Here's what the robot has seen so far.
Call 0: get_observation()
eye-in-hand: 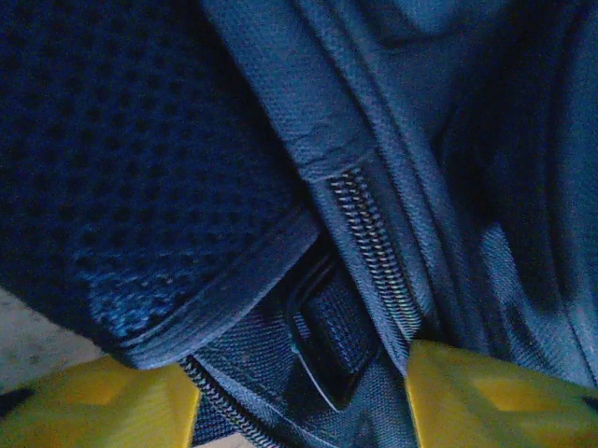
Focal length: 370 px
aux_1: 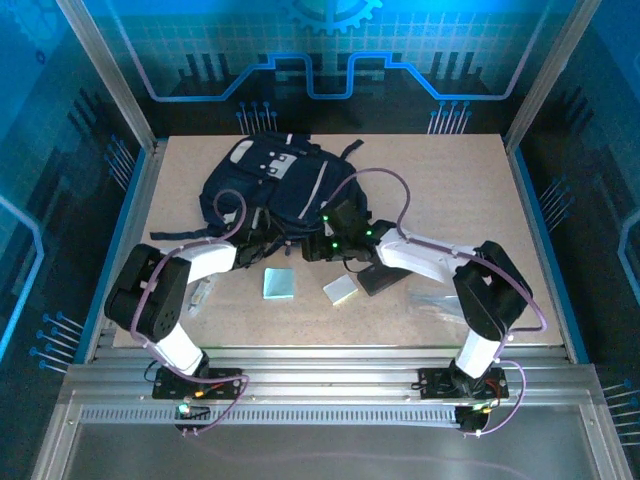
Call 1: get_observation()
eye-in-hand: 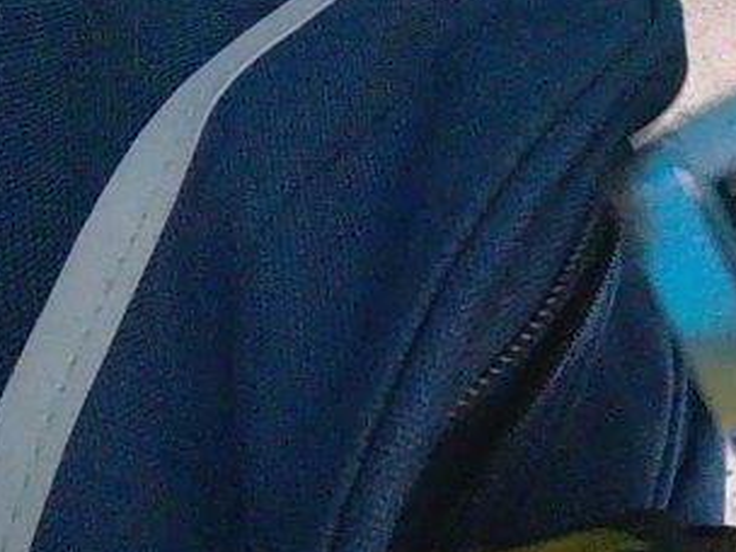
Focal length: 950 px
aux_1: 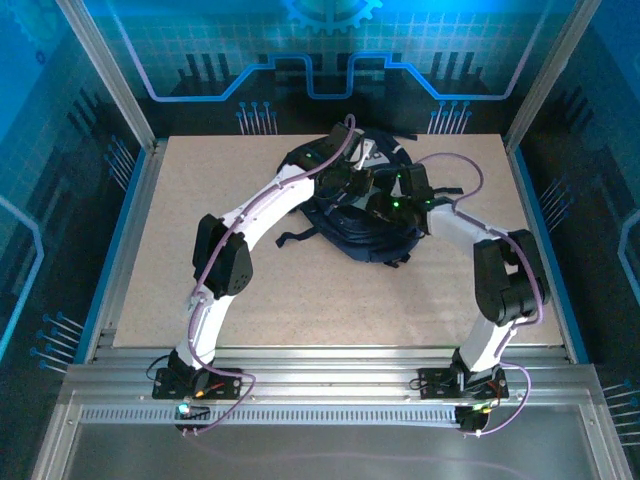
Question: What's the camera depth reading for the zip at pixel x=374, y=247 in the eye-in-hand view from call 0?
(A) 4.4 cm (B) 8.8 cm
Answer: B

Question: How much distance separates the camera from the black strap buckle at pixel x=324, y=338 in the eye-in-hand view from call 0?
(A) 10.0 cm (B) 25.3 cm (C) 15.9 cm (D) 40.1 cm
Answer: A

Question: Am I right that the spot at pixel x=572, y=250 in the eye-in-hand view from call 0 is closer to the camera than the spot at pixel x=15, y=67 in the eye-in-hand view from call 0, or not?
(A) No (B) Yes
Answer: A

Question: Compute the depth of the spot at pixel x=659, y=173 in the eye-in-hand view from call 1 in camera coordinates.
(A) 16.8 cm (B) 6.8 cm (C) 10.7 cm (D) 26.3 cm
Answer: C

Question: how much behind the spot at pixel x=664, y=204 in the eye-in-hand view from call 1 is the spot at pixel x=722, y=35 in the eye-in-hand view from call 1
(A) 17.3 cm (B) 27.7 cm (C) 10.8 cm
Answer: B

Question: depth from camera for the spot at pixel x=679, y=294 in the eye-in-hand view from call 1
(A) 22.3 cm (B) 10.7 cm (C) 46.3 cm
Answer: B

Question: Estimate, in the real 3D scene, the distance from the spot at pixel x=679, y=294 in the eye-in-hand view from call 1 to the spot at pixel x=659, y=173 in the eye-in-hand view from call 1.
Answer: 1.3 cm

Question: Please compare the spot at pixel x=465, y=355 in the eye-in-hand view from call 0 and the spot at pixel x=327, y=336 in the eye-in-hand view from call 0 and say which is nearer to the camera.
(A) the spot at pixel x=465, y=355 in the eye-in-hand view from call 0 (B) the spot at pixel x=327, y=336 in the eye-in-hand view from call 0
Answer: A

